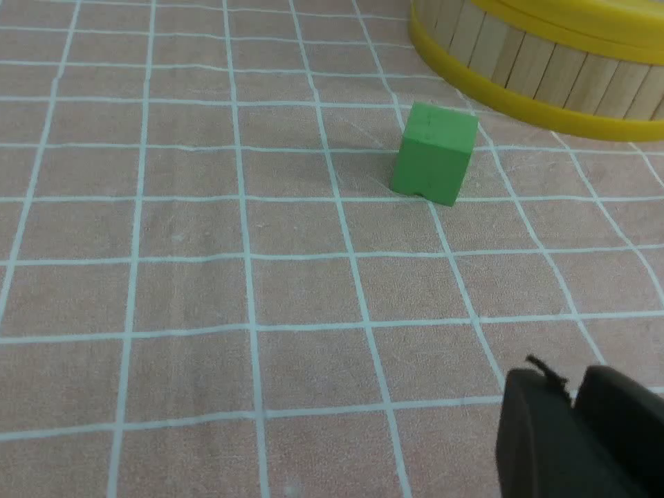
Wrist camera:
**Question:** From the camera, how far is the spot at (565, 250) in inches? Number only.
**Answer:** 12.3

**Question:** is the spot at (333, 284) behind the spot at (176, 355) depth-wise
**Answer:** Yes

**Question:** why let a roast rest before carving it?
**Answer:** Resting helps the meat hold on to its juices when it's cut.

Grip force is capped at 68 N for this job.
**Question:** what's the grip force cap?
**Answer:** 68 N

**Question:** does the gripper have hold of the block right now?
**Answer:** No, the block is sitting on the surface away from the gripper fingers.

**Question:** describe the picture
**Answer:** A green block sits on a brownish surface with a pale blue grid, near a round yellow-rimmed container with wood-like slats, with dark gripper fingers at the lower right.

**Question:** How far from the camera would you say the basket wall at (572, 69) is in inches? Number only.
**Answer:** 14.3

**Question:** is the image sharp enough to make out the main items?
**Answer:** Yes, it's a little soft and dim, but the main items are easy to make out.

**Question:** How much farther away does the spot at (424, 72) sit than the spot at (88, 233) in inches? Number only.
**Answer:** 5.5

